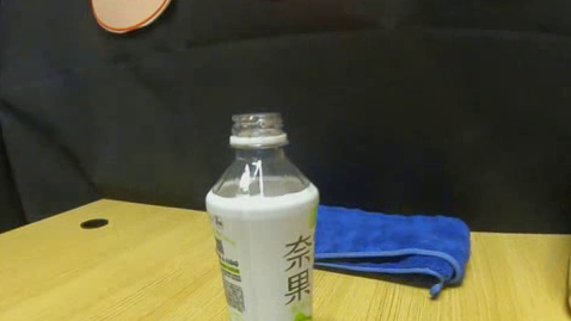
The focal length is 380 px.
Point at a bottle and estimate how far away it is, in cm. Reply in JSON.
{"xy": [265, 198], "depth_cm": 16.7}
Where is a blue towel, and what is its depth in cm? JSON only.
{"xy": [370, 242], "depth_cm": 40.3}
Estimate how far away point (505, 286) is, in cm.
34.0
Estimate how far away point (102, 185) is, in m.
0.726
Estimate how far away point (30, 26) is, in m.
0.634
